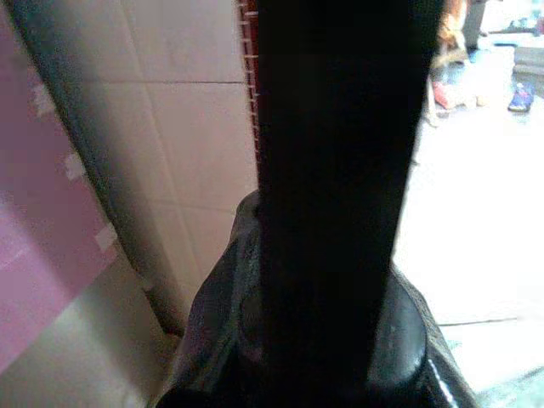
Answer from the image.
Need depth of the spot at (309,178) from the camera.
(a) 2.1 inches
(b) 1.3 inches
a
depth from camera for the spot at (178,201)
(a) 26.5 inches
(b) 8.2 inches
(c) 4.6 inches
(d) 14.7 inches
a
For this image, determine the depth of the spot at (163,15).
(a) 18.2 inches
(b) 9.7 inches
a
